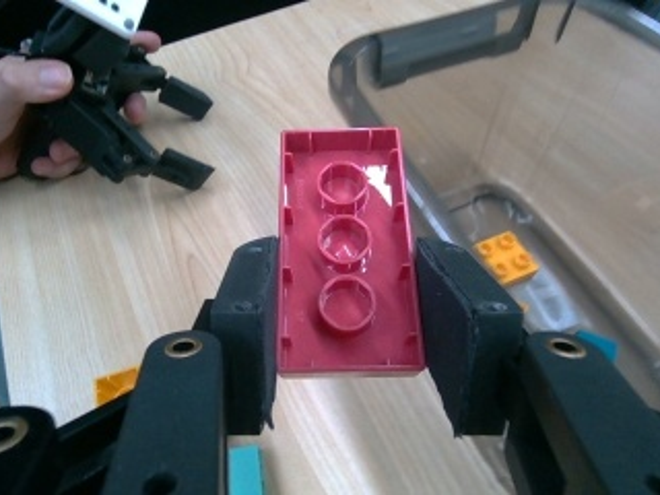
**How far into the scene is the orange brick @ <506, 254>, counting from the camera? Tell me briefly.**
0.286 m or so.

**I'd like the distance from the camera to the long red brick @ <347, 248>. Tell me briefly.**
It's roughly 0.109 m from the lens.

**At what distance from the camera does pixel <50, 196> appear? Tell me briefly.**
It's roughly 0.337 m from the lens.

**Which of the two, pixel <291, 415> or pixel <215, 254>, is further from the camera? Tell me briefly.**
Pixel <215, 254> is more distant.

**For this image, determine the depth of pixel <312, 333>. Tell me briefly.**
0.097 m, roughly.

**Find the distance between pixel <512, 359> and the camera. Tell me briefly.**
It's about 0.073 m away.

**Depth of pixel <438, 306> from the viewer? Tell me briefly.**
Approximately 0.086 m.

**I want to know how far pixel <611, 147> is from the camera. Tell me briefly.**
Estimated at 0.261 m.

